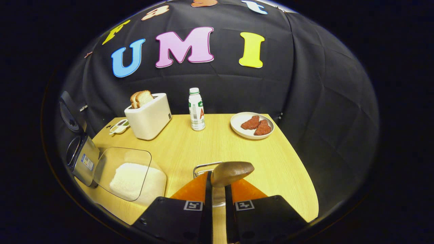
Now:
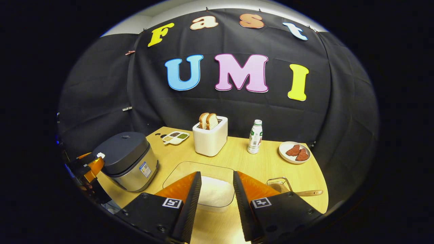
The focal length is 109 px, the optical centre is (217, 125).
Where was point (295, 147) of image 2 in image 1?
[253, 119]
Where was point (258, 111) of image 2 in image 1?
[205, 82]
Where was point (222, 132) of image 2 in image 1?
[157, 110]
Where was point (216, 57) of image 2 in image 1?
[157, 37]
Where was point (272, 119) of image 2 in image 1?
[223, 90]
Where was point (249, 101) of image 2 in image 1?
[193, 73]
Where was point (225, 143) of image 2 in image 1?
[168, 122]
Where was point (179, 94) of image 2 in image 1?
[124, 81]
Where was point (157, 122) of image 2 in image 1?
[111, 115]
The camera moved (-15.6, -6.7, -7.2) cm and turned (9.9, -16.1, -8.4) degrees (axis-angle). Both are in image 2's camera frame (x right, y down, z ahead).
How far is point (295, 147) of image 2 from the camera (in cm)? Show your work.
Same point in image 1: (253, 119)
Lens distortion: too large to triangulate
Estimated depth ≈ 53.2 cm
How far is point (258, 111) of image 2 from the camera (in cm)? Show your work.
Same point in image 1: (205, 82)
Lens distortion: too large to triangulate
Estimated depth ≈ 74.9 cm
